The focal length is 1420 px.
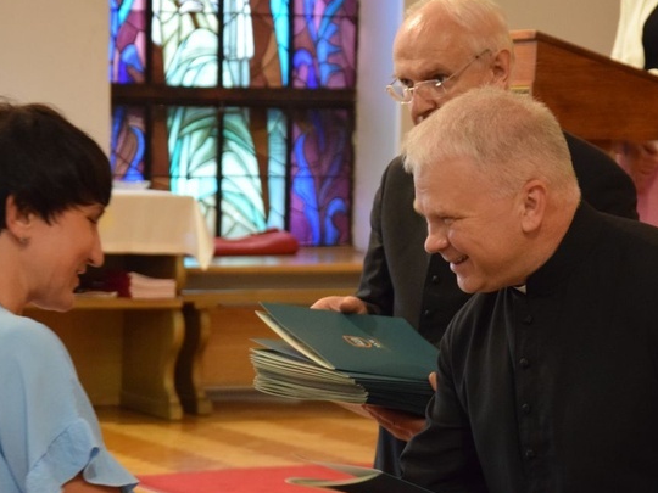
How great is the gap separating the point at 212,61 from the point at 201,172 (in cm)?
62

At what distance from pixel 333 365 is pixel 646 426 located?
66 cm

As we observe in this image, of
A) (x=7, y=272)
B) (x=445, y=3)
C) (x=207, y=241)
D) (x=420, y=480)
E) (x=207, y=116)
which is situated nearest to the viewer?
(x=7, y=272)

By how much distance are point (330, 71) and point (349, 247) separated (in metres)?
1.03

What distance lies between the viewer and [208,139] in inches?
315

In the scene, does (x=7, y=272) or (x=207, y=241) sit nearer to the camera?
(x=7, y=272)

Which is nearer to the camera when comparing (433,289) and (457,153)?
(457,153)

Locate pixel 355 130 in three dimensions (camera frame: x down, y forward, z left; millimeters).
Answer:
(-670, 8235, -152)

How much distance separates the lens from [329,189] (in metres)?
8.25

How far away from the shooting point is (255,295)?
280 inches

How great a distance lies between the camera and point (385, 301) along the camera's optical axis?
3.27 m

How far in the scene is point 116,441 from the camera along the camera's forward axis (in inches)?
244

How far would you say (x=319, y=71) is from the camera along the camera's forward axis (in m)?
8.20

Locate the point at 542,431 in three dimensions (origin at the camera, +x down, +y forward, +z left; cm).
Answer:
(28, 214, -32)

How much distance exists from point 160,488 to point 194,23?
3447 millimetres

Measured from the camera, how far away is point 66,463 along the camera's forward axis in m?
1.81

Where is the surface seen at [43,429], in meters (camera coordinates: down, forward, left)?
(0.23, 1.81, 0.37)

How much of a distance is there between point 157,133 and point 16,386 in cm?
617

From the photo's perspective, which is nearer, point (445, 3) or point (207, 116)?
point (445, 3)

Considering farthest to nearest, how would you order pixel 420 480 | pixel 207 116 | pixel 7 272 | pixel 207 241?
pixel 207 116 > pixel 207 241 > pixel 420 480 > pixel 7 272

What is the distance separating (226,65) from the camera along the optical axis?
7.99 meters

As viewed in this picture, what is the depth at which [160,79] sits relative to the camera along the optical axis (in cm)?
788

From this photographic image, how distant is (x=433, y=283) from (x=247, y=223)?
16.9 feet
